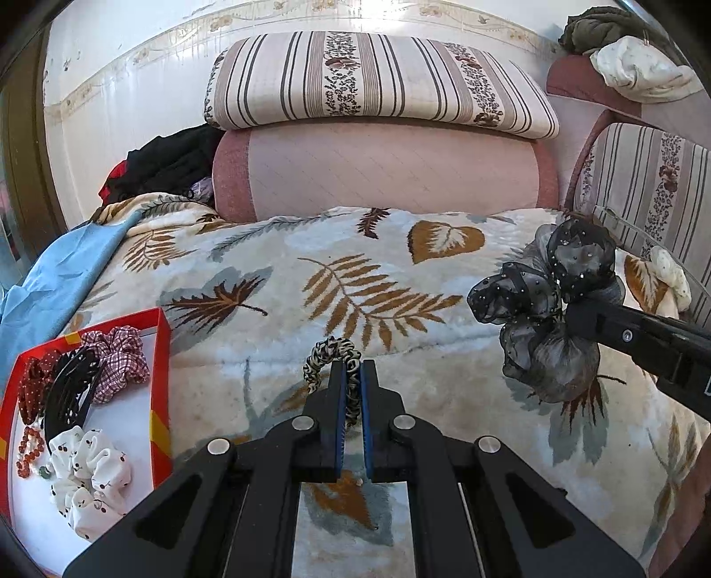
**Depth comparison between the pink bolster at pixel (382, 169) and the striped cushion at pixel (378, 80): which is farther?**
the pink bolster

**Depth comparison between the spot at pixel (401, 478) and the red-rimmed tray at pixel (162, 356): which is farther?**
the red-rimmed tray at pixel (162, 356)

**Depth comparison between the spot at pixel (263, 293) and the spot at pixel (369, 146): which is farther?**
the spot at pixel (369, 146)

**Depth comparison between the spot at pixel (304, 327) and the spot at pixel (346, 68): which is farther?**
the spot at pixel (346, 68)

**Depth comparison between the spot at pixel (430, 100) and the spot at pixel (316, 529): which is farther?**
the spot at pixel (430, 100)

**Could you tell me how far apart the striped cushion at pixel (378, 80) and the red-rimmed tray at pixel (162, 356) really are (inches)?**
19.9 in

**Distance between the spot at pixel (401, 478) and the pink bolster at pixel (382, 169) please
Measure in inches.**
19.5 in

